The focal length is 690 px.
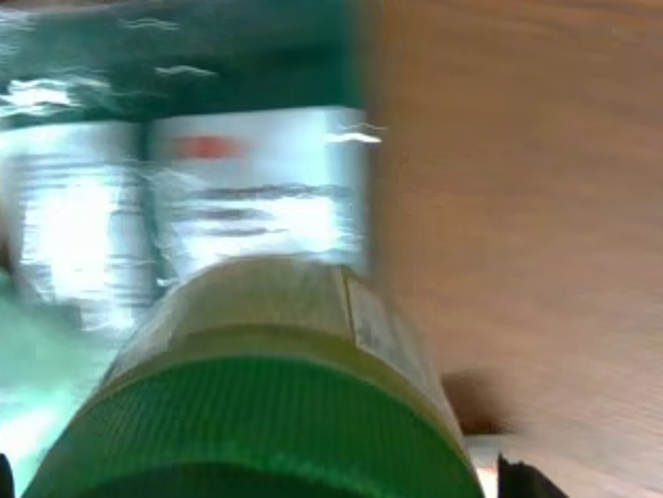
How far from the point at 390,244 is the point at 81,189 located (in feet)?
0.37

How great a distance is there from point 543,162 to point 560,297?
0.04 meters

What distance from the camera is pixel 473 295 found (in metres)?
0.24

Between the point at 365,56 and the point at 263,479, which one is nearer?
the point at 263,479

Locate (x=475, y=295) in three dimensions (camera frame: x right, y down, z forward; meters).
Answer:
(0.047, 0.016, 0.240)

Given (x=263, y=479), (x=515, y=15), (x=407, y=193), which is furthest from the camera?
(x=407, y=193)

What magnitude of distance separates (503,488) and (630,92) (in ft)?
0.53

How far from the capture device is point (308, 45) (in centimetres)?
21.9

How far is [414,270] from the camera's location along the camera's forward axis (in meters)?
0.24

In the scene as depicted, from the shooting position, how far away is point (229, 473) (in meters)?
0.08

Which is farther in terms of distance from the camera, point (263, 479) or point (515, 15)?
point (515, 15)

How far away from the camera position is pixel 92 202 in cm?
24.4

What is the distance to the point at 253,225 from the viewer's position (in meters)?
0.23

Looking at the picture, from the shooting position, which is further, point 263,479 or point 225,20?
point 225,20

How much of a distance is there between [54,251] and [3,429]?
0.230ft

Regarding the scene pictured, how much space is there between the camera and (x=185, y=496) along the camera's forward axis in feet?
0.27

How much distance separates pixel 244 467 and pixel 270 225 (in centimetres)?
15.4

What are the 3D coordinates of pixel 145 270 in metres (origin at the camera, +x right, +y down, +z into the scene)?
(-0.068, 0.008, 0.244)

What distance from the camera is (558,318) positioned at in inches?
9.28

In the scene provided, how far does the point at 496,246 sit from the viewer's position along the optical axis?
0.23m

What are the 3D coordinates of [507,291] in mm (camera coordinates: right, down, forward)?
(57, 14, 237)

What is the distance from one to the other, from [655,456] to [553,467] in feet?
0.10

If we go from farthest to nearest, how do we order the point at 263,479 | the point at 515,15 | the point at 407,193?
the point at 407,193
the point at 515,15
the point at 263,479
